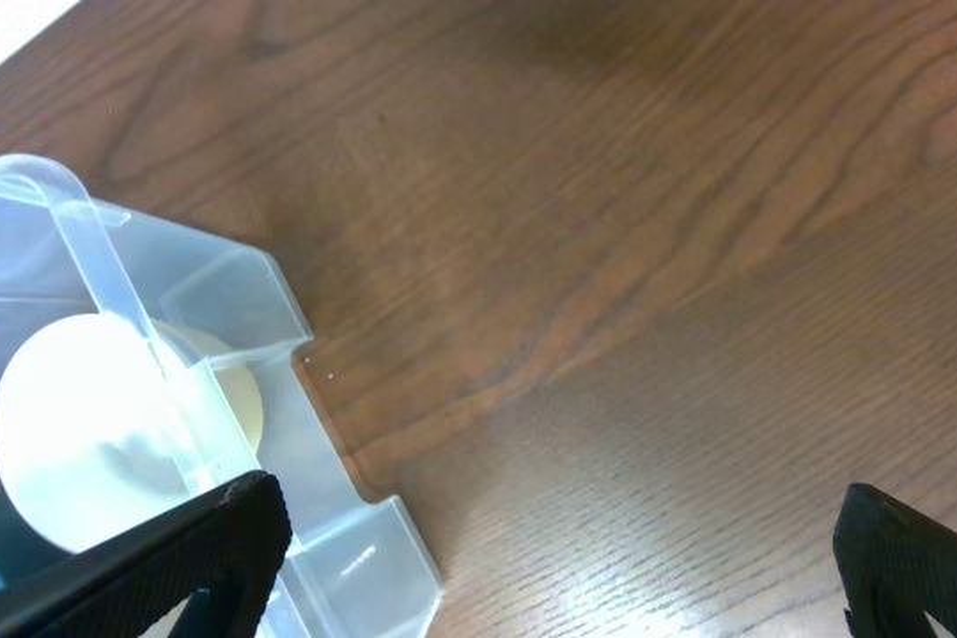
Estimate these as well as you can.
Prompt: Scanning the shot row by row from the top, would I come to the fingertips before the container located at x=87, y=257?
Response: no

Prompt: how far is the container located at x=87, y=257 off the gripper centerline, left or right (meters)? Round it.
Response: left 0.17 m

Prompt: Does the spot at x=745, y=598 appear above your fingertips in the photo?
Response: no

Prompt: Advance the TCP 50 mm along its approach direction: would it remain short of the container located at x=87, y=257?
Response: yes

